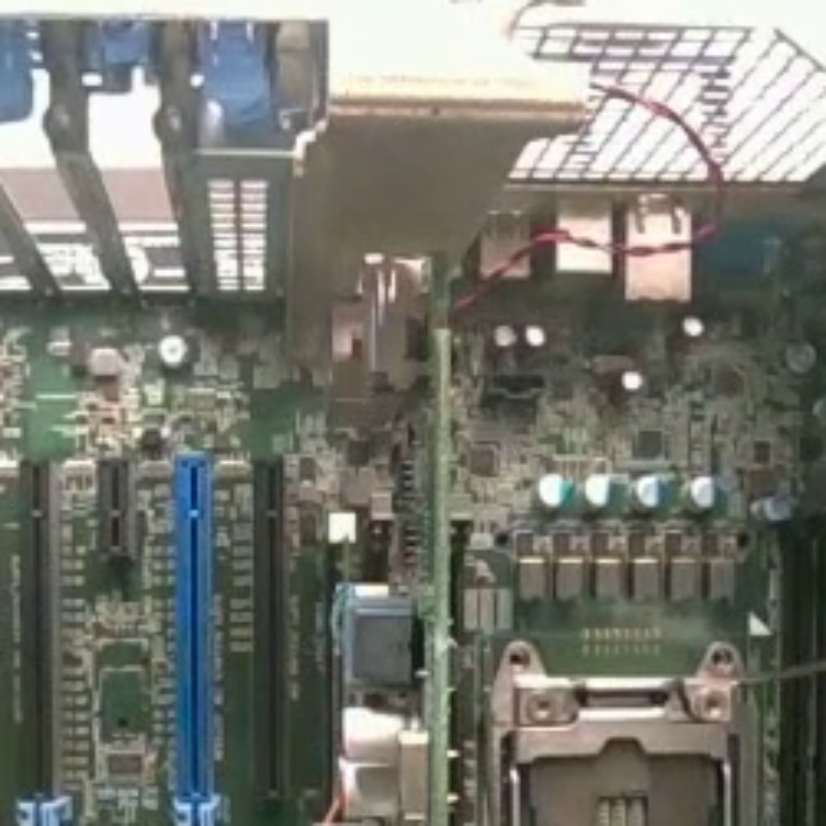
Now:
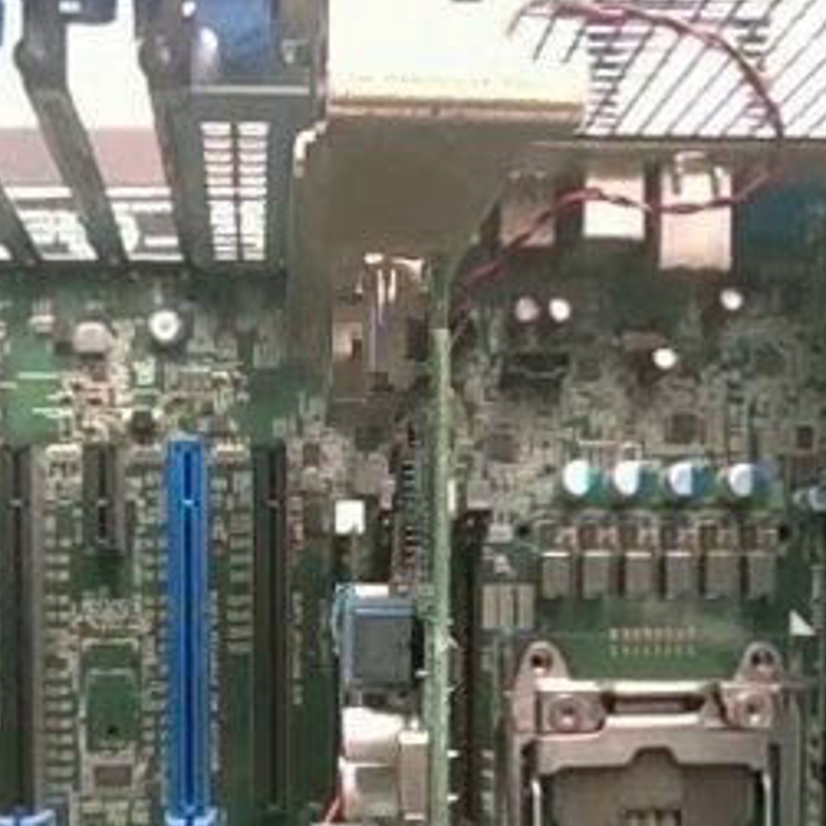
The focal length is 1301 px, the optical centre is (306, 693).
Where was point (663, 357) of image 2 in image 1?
[630, 379]
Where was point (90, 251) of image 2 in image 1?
[104, 282]
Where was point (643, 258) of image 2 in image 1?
[611, 290]
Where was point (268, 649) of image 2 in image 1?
[267, 648]
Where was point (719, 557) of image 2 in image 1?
[683, 564]
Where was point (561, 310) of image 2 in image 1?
[536, 337]
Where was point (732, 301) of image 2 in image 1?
[693, 327]
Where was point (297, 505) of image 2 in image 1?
[294, 515]
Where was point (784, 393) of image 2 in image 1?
[743, 411]
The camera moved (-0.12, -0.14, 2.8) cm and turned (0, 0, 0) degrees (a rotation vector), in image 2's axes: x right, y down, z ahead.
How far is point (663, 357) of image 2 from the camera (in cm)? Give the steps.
In image 1: (630, 379)
Lens distortion: small
Without the rotation = (630, 379) rotated by (0, 0, 0) degrees = (630, 379)
Disparity in x = 630 - 663 = -33 px
Pixels from centre = 630 - 306 = 324 px
Depth = (focal length · move right - pixels from centre · move ahead) / disparity = (1301 · (-0.12) - 324 · 2.8) / (-33) = (-156.12 - 907.2) / (-33) = -1063.32 / (-33) = 32.2 cm
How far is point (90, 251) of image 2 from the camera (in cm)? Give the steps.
In image 1: (104, 282)
Lens distortion: small
Without the rotation = (104, 282) rotated by (0, 0, 0) degrees = (104, 282)
Disparity in y = 282 - 251 = 31 px
Pixels from centre = 282 - 693 = -411 px
Depth = (focal length · move down - pixels from centre · move ahead) / disparity = (1301 · (-0.14) - (-411) · 2.8) / 31 = (-182.14 - (-1150.8)) / 31 = 968.66 / 31 = 31.2 cm
